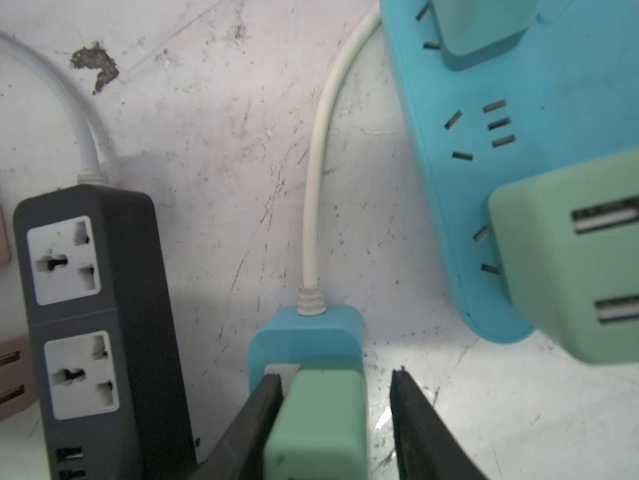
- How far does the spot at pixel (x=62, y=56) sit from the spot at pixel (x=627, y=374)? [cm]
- ~34.1 cm
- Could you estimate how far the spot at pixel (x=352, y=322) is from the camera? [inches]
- 4.8 in or so.
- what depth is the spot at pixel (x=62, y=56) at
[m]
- Depth: 0.166 m.
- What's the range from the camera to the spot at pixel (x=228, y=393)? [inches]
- It's roughly 6.0 in from the lens.
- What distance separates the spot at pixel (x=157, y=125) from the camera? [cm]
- 15.7 cm or so.
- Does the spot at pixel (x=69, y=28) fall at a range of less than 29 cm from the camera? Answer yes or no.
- Yes.
